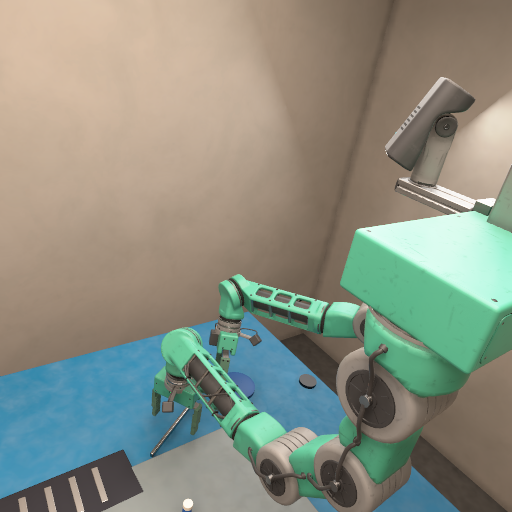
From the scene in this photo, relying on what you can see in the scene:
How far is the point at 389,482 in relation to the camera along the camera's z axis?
0.608 m

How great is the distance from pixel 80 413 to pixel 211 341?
1.257ft

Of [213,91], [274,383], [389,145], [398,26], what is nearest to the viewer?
[389,145]

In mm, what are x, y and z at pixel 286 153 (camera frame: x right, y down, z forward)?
(144, -483, 2105)

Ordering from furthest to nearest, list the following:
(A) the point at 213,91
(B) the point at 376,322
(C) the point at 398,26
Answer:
(C) the point at 398,26 → (A) the point at 213,91 → (B) the point at 376,322

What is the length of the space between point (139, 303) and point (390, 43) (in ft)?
5.521

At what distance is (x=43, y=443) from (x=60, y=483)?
0.416ft

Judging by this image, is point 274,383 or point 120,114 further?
point 120,114

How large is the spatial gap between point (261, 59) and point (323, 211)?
0.928 metres

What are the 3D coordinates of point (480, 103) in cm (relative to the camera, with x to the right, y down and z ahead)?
(91.5, -62.2, 181.9)

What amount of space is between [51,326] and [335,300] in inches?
60.57

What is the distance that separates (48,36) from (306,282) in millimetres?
1816

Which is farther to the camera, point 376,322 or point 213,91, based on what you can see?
point 213,91

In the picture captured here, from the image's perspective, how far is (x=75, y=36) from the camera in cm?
137.6

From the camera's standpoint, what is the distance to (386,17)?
2082 mm

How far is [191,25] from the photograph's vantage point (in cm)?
156.9

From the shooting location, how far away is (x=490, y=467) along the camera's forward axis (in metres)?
2.003

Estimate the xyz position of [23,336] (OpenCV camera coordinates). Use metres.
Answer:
(-0.906, 0.314, 1.739)

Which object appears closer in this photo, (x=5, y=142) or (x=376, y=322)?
(x=376, y=322)

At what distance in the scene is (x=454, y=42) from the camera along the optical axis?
6.132ft

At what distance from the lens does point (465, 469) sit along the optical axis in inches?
82.82

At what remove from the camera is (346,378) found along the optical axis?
570 millimetres

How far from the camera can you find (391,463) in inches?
22.72
